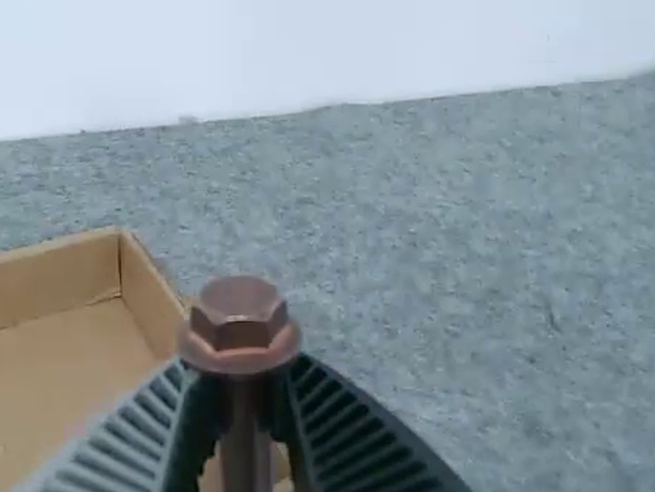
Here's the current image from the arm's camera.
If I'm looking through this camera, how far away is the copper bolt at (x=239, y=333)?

107 millimetres.

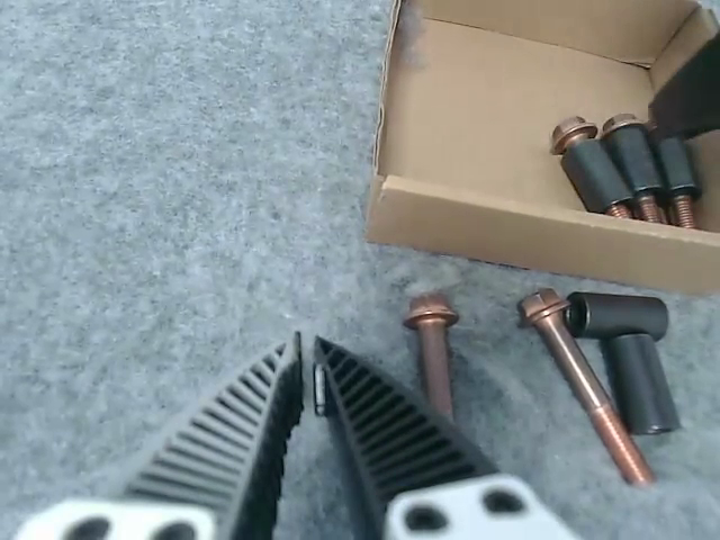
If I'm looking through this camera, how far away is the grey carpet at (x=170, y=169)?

214 millimetres.

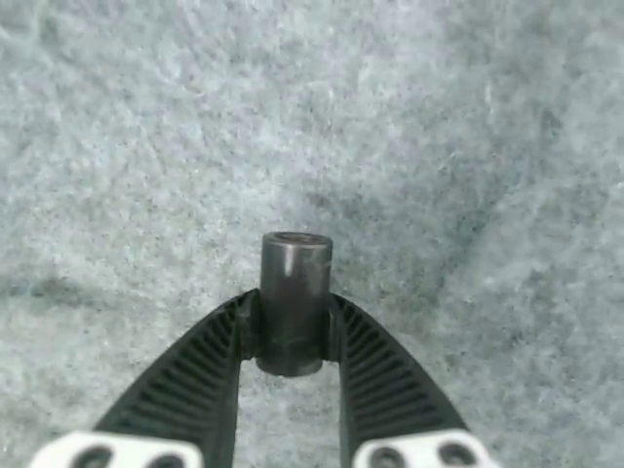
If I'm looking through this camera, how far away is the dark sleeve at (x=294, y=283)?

110 millimetres.

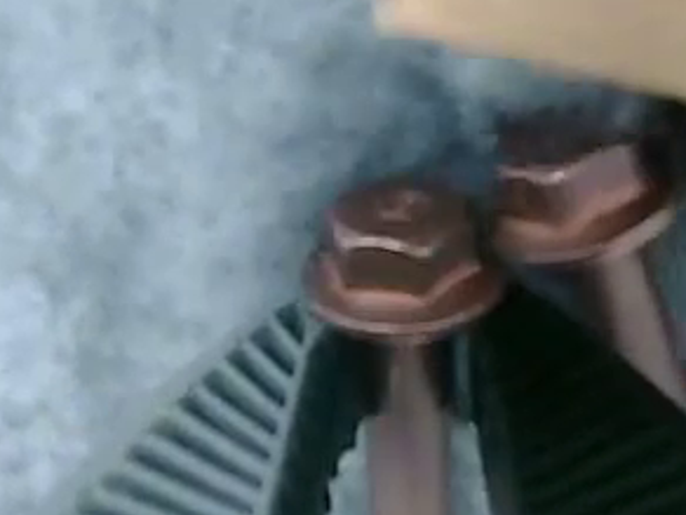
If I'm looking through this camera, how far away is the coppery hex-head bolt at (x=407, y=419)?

114 millimetres.

